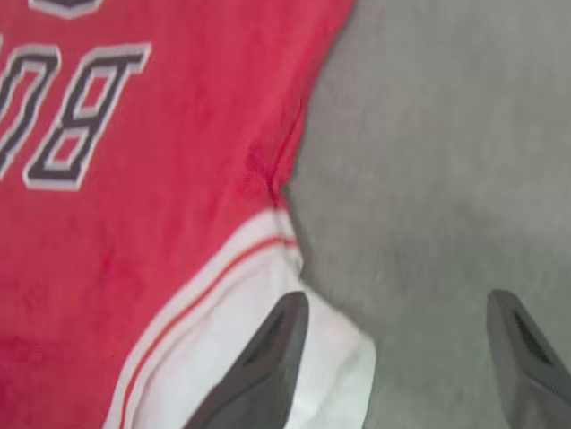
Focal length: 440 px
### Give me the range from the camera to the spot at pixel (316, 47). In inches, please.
7.3 in, roughly.

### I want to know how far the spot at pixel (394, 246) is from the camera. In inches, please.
The camera is 6.6 in from the spot at pixel (394, 246).

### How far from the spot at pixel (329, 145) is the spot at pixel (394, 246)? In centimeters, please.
I'd say 4.9 cm.

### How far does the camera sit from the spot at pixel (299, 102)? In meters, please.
The camera is 0.185 m from the spot at pixel (299, 102).

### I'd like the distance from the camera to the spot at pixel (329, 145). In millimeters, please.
181 mm from the camera.

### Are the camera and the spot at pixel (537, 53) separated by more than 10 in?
no

